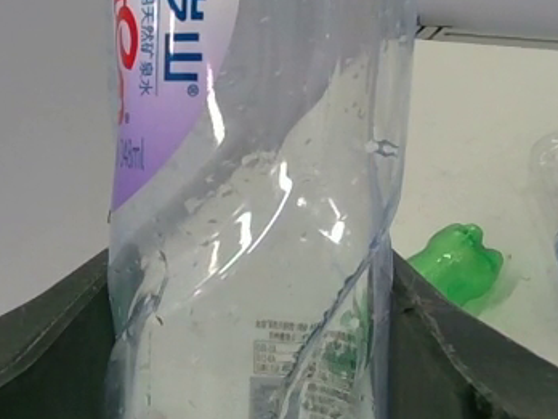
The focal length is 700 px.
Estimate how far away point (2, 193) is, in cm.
65.8
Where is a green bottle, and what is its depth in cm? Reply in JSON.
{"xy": [457, 264], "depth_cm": 54.3}
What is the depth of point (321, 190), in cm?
10.5
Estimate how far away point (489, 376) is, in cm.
8.0
